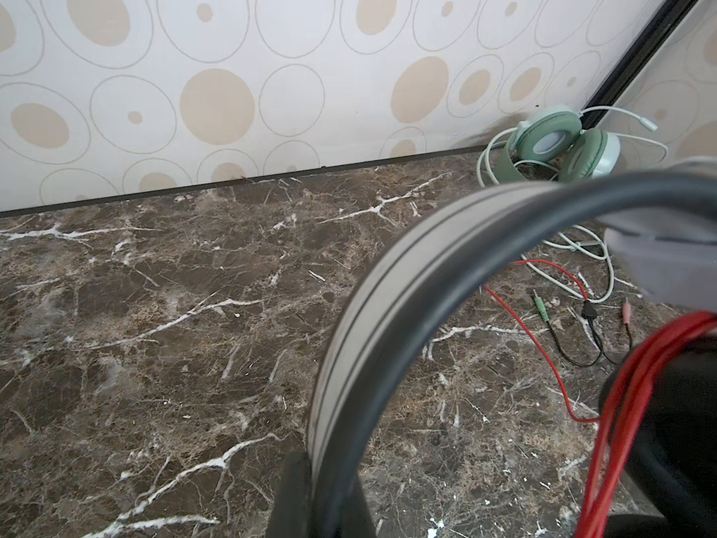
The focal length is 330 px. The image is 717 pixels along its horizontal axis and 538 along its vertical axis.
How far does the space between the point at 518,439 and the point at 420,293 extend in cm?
41.0

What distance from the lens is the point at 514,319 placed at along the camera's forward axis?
489mm

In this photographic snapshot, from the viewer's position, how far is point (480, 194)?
87mm

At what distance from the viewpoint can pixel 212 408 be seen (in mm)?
341

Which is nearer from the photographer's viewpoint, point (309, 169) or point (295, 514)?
point (295, 514)

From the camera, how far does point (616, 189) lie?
7.0 cm

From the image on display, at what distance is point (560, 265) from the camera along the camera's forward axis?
1.846 ft

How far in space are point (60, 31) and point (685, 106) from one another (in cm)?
95.0

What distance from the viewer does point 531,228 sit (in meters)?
0.07

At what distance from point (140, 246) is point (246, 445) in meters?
0.29

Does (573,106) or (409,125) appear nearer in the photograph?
(409,125)

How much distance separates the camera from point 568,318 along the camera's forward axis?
0.51 meters

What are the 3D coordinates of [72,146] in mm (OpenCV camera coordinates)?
(-392, -157, 416)

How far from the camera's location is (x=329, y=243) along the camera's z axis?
19.56 inches

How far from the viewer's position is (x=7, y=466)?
0.27 meters

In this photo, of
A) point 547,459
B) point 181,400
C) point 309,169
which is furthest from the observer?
point 309,169

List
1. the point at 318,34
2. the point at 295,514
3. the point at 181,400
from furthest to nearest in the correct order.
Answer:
the point at 318,34 → the point at 181,400 → the point at 295,514

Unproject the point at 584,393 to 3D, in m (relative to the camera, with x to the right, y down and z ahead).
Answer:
(0.274, 0.145, 0.447)

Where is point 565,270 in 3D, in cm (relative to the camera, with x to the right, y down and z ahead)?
(31.0, 0.3, 55.5)

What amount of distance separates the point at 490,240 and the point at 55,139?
0.57 m

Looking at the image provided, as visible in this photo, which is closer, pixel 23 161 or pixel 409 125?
pixel 23 161

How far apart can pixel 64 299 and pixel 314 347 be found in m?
0.31

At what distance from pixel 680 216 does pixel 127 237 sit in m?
0.53
